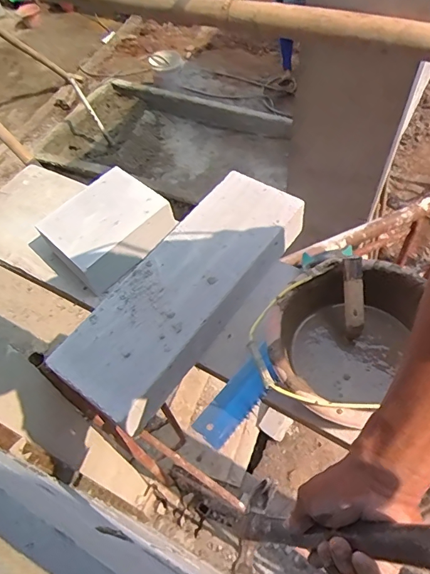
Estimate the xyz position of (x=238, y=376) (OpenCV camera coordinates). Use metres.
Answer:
(0.044, 0.167, 0.802)

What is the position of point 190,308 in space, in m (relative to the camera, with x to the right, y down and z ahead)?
(-0.044, 0.040, 0.787)

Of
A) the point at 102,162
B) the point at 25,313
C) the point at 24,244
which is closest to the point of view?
the point at 24,244

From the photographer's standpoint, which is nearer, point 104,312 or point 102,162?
point 104,312

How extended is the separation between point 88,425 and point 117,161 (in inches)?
80.14

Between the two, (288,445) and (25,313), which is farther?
(25,313)

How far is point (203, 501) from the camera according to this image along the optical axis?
6.477 feet

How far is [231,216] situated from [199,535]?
1594 mm

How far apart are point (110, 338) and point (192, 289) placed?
176 millimetres

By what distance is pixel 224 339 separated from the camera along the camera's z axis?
84.6 centimetres

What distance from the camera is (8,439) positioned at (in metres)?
0.777

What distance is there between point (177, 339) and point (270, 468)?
5.130 feet

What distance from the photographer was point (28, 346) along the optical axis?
2223 mm

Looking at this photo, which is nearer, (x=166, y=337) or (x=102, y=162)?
(x=166, y=337)

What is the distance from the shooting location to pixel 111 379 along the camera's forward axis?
2.369ft

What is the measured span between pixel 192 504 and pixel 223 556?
0.249 meters

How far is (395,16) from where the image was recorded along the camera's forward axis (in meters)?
0.896

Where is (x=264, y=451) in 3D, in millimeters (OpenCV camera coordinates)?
(248, 818, 2127)

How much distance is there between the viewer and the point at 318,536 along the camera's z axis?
13.64 inches

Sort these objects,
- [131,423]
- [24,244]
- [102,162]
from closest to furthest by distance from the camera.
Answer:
[131,423]
[24,244]
[102,162]

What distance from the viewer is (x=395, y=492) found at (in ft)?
1.023

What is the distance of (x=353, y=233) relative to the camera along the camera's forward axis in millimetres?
1026

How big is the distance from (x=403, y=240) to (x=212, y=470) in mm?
1444
